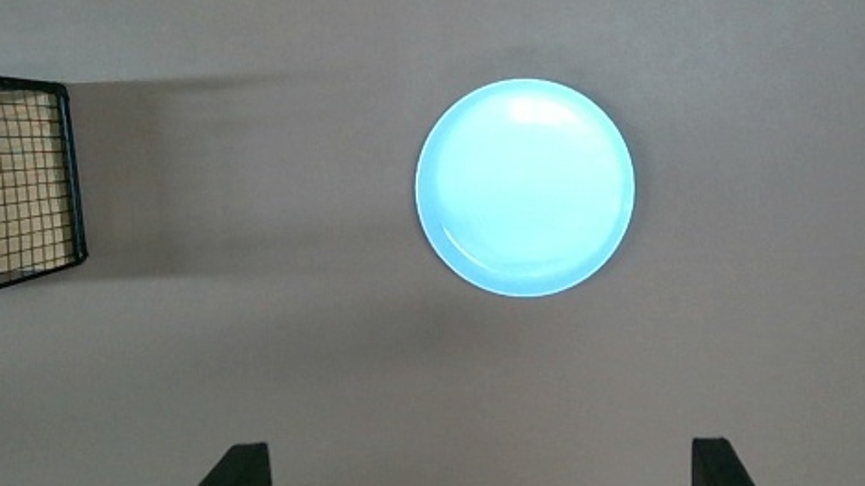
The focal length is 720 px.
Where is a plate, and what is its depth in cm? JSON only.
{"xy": [525, 185], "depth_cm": 61.6}
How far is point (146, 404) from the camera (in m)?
0.642
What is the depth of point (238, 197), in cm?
62.2
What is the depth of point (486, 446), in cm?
64.1
